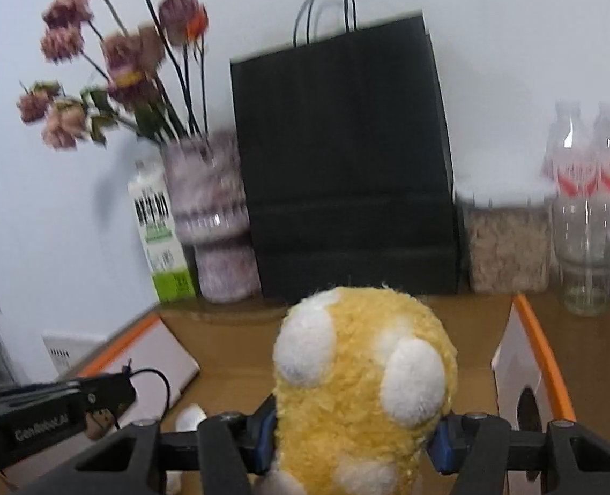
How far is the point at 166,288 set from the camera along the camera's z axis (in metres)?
0.636

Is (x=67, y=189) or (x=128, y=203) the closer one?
(x=128, y=203)

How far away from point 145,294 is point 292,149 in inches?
20.70

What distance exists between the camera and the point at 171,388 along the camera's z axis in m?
0.341

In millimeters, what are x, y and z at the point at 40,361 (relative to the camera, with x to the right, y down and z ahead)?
(-996, 371, 1196)

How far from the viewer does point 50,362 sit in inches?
45.24

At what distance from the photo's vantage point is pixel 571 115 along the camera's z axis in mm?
387

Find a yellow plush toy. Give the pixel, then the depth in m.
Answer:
(362,398), 0.087 m

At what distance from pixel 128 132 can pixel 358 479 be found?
777 mm

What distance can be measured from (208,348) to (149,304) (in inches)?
20.40

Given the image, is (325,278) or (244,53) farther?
(244,53)

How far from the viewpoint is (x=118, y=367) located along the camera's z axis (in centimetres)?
30.6

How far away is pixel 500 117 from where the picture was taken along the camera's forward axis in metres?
0.459

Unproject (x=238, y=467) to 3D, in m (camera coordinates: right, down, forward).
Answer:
(-0.014, 0.042, 0.068)

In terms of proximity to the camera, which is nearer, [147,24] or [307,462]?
[307,462]

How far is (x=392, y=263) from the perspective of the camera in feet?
1.494

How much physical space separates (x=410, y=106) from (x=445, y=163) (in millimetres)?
72

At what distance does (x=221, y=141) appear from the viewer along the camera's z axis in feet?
1.702
